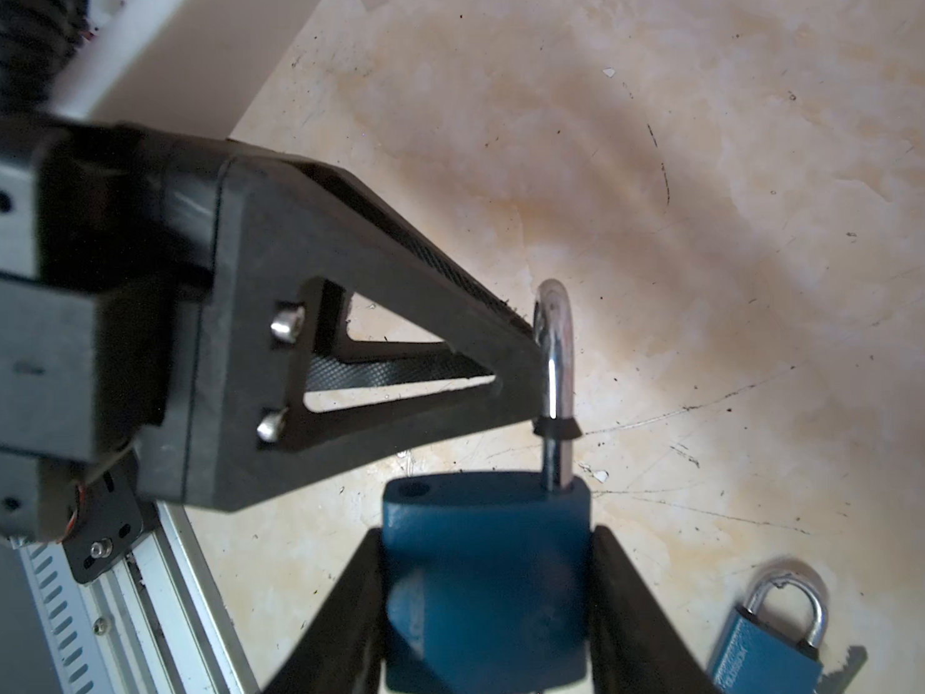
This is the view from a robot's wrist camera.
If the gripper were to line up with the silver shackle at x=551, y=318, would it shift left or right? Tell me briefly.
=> Right, that's it.
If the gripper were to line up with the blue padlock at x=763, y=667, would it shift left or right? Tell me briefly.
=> Right, that's it.
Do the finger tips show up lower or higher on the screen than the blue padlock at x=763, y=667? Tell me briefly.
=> The finger tips are higher in the shot.
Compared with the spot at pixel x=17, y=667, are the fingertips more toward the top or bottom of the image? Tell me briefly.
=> The fingertips are nearer the top of the image than the spot at pixel x=17, y=667.
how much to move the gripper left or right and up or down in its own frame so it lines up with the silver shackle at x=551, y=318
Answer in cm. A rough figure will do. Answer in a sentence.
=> Shift 2 cm right and 5 cm up.
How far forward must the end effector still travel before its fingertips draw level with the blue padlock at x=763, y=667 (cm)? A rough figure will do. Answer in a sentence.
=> I'd say 4 cm.
